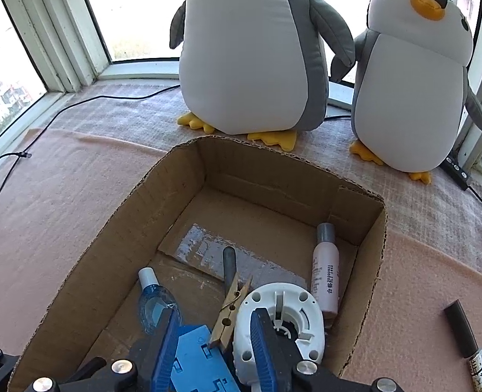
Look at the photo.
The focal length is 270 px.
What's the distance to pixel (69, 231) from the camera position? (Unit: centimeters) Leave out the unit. 24.8
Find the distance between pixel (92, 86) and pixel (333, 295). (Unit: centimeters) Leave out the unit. 58.2
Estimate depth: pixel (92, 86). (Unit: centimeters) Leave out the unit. 48.6
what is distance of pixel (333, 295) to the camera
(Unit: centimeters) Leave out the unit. 16.5
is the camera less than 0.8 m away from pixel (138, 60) Yes
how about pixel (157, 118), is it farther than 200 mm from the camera Yes
